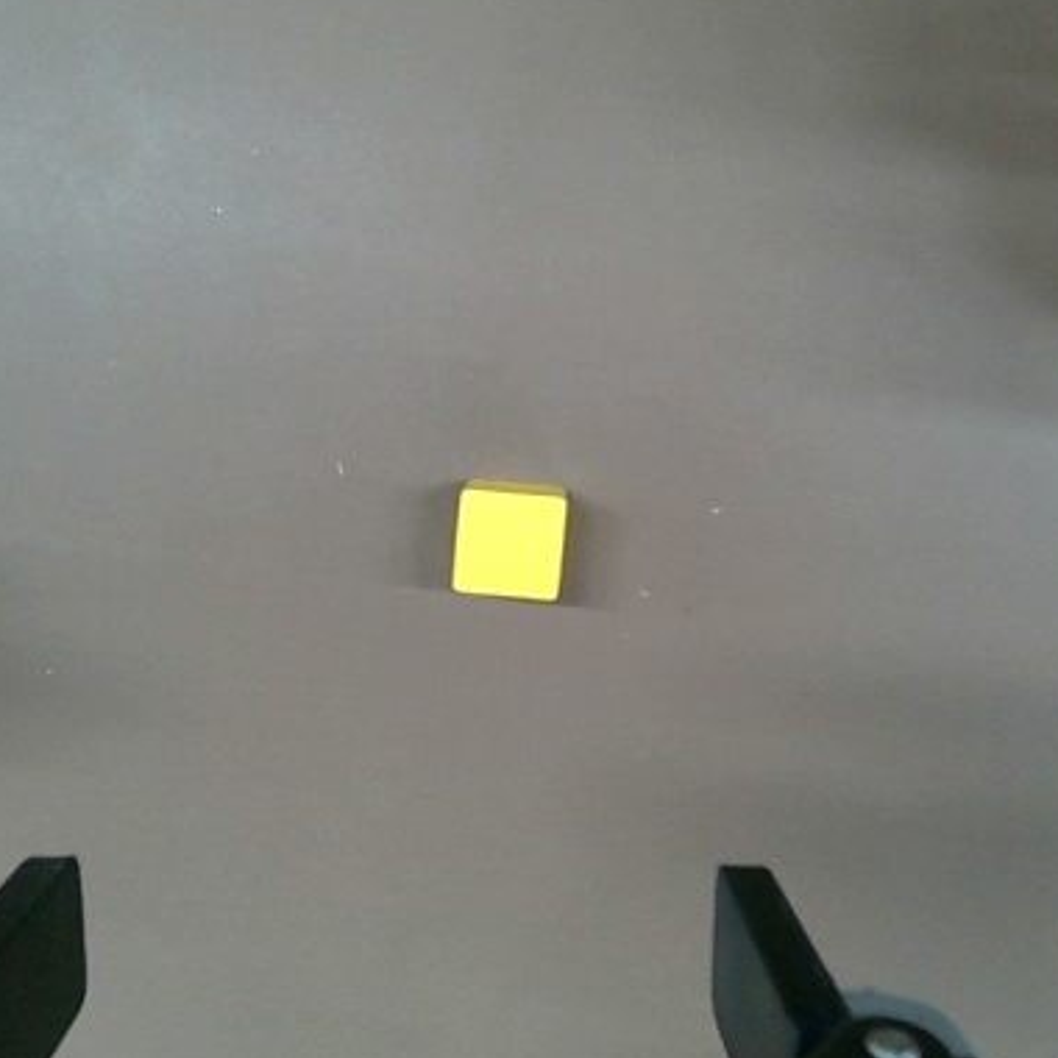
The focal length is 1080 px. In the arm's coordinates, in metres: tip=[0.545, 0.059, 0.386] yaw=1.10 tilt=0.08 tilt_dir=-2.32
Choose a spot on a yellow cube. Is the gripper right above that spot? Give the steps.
Yellow cube: pixel (513, 522)
Spot straight below the gripper: (510, 557)
Offset right in the image ≈ 0.001 m
Offset up in the image ≈ 0.017 m
Image right, in the arm's axes = (cos(yaw), sin(yaw)) = (cos(1.10), sin(1.10)) = (0.454, 0.891)
Image up, in the arm's axes = (-sin(yaw), cos(yaw)) = (-0.891, 0.454)
Move = offset right × image right + offset up × image up = 0.001 × (0.454, 0.891) + 0.017 × (-0.891, 0.454) = (-0.015, 0.009) m
Goal = tip + move = (0.545, 0.059) + (-0.015, 0.009) = (0.530, 0.068) m
Distance to move = √((-0.015)² + 0.009²) = 0.017 m
Lined up (within 0.02 m)? 0.017 < 0.02, so yes
